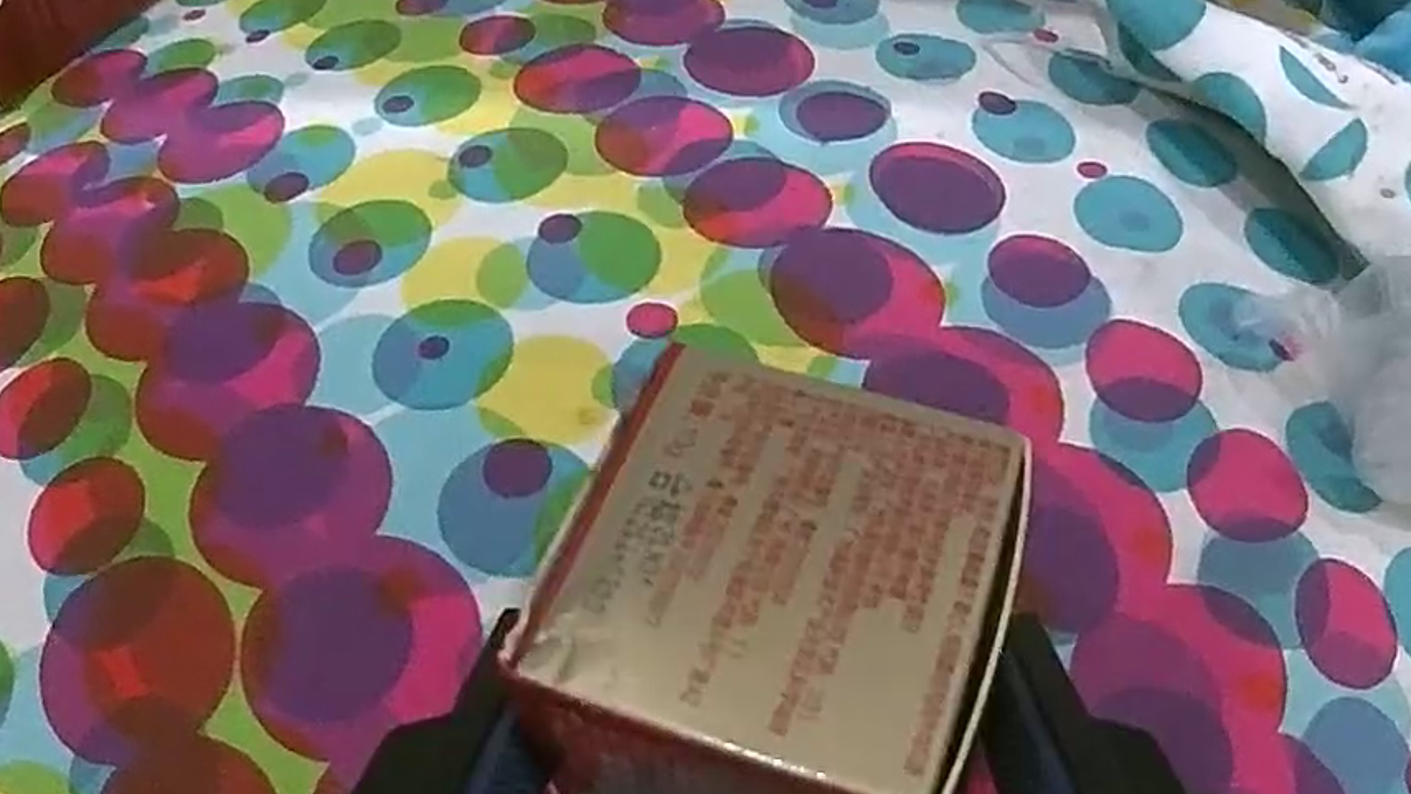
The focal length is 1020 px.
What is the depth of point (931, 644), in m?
0.090
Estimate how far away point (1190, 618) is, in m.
0.141
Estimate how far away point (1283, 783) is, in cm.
12.3
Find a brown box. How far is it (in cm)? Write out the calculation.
Position in the image: (751, 654)
Opposite edges: (557, 547), (986, 690)
Apparent size = sqrt((986 - 557)^2 + (690 - 547)^2) = 452 px
Actual size ≈ 4.3 cm
Distance from the camera = focal length * actual size / apparent size = 1020 * 4.3 / 452 = 9.7 cm
